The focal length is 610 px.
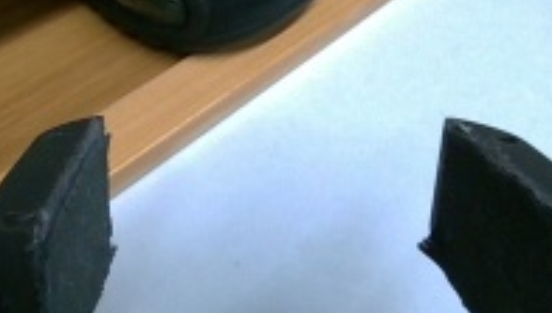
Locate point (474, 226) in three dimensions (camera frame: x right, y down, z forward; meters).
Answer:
(0.029, 0.010, 0.093)

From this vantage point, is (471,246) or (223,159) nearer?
(471,246)

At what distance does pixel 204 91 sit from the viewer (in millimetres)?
175

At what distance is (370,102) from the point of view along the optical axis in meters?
0.191

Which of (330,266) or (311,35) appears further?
(311,35)

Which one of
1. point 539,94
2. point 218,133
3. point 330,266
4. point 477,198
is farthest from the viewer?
point 539,94

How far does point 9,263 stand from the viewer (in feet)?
0.220

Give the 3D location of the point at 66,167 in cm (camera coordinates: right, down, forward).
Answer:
(-2.9, 0.2, 8.1)

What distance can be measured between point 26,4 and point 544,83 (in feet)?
0.568

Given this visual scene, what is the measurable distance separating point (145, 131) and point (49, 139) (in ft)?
0.242

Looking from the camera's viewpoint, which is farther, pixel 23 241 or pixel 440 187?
pixel 440 187

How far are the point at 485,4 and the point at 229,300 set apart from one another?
150 millimetres

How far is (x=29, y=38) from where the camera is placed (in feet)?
0.612

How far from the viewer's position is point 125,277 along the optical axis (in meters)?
0.146

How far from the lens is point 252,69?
18.2 centimetres

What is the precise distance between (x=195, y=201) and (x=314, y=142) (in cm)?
4.0

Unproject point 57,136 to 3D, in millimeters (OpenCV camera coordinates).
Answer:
(-34, -3, 91)

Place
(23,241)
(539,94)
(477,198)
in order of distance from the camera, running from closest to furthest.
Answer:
(23,241), (477,198), (539,94)

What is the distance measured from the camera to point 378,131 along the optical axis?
0.184m

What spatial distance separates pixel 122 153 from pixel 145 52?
0.044 meters

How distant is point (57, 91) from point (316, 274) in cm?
9.1

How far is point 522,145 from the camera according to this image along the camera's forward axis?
0.093 metres

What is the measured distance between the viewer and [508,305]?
0.281ft
